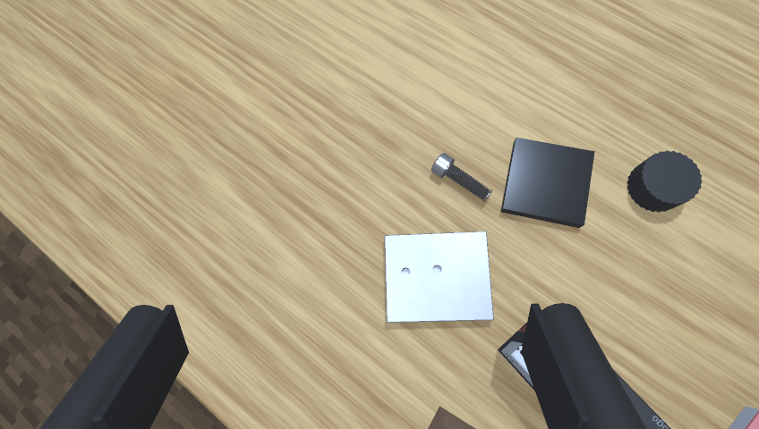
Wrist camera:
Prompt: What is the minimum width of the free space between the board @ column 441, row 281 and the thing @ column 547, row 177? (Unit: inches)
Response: 0.7

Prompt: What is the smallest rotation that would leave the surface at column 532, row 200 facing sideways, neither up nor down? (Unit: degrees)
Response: 90

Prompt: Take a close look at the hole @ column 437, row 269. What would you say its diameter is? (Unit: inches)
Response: 0.2

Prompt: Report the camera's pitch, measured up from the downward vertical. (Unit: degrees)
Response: 15

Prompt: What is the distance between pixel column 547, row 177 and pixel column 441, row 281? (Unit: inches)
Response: 3.9

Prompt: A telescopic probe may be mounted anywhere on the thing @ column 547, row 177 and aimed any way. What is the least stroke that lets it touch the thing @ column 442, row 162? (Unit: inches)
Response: 0.3

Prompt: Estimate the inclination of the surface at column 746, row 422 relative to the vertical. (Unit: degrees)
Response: 1

